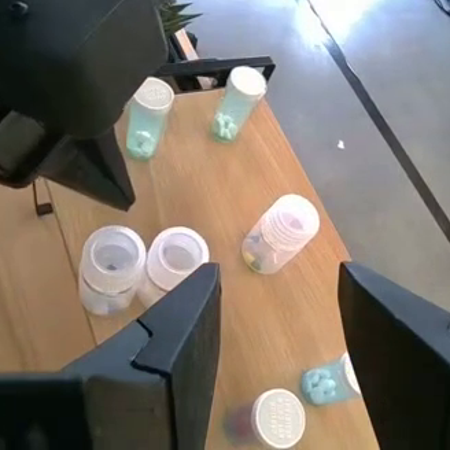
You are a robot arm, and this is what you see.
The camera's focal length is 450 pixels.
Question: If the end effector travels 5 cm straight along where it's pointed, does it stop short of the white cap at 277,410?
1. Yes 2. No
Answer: 1.

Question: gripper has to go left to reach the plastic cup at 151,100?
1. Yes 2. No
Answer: 1.

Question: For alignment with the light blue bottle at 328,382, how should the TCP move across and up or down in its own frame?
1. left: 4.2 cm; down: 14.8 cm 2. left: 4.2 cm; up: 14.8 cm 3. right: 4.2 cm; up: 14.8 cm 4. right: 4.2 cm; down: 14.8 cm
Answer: 4.

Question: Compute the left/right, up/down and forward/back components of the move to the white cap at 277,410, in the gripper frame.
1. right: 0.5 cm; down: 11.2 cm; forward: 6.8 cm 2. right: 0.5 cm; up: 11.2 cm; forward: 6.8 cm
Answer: 1.

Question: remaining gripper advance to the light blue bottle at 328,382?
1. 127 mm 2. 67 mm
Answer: 1.

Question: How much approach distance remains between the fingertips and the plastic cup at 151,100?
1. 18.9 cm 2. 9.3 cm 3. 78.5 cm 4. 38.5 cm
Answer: 1.

